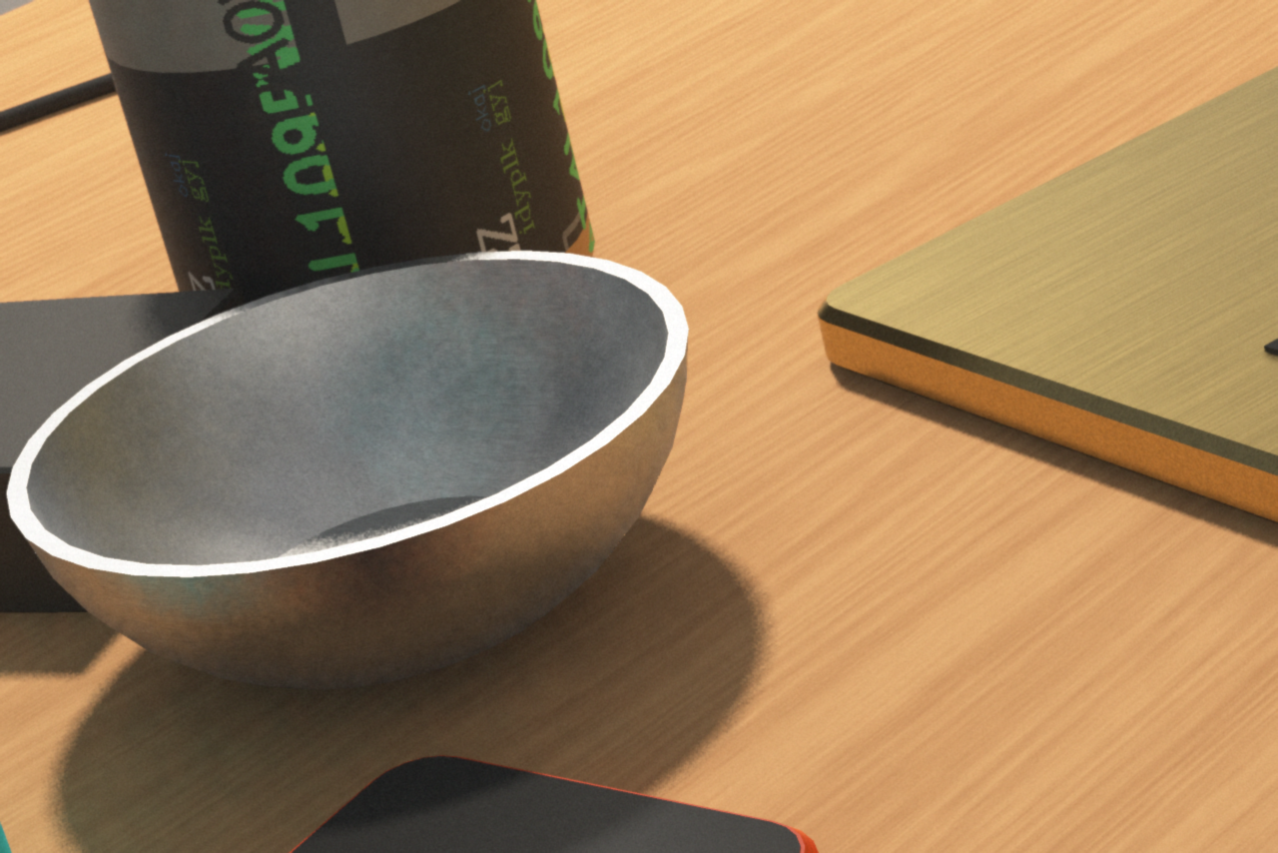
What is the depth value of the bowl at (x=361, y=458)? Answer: 495 millimetres
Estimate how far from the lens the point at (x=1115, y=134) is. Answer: 581 millimetres
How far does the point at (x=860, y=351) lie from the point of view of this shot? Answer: 500 millimetres
